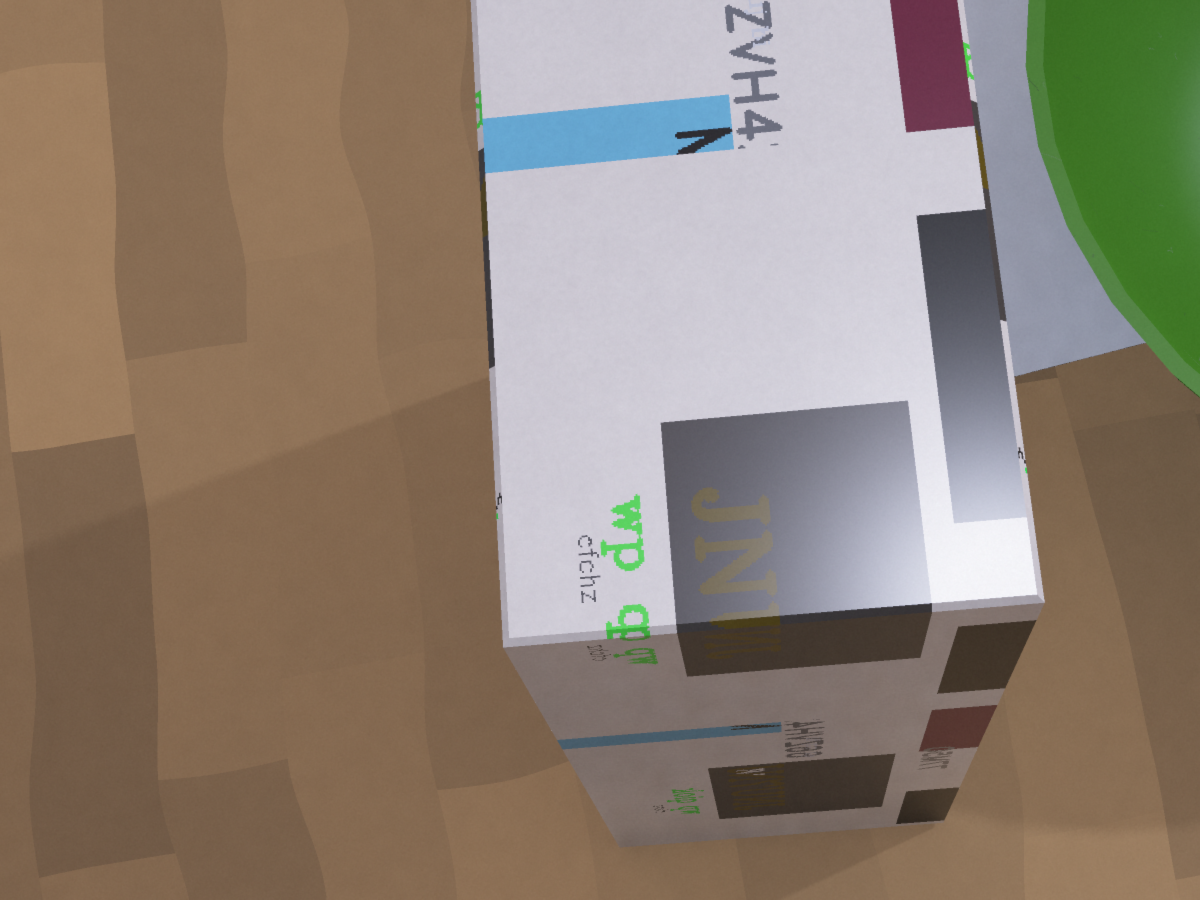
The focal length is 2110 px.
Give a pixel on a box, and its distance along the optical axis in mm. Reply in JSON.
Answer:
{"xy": [750, 406], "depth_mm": 235}

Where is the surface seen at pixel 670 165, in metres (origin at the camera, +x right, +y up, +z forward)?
(0.008, 0.033, 0.245)

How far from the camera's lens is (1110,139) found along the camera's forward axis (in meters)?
0.391

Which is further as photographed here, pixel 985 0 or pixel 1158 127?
pixel 985 0

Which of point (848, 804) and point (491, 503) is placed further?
point (491, 503)

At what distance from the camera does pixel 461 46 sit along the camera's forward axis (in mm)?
438

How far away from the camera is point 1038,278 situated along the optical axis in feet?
1.348

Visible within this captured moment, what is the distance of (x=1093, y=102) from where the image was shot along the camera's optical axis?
15.31 inches

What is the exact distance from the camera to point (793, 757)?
30.6cm

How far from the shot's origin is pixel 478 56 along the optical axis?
252 mm

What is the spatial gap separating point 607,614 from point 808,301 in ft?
0.139

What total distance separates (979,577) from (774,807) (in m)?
0.132

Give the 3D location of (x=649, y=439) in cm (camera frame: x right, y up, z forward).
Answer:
(0.6, 0.1, 23.5)

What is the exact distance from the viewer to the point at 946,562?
227mm

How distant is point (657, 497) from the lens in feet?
0.763

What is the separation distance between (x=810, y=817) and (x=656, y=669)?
0.418ft

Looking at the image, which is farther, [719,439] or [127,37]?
[127,37]

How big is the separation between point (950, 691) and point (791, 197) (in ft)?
0.225
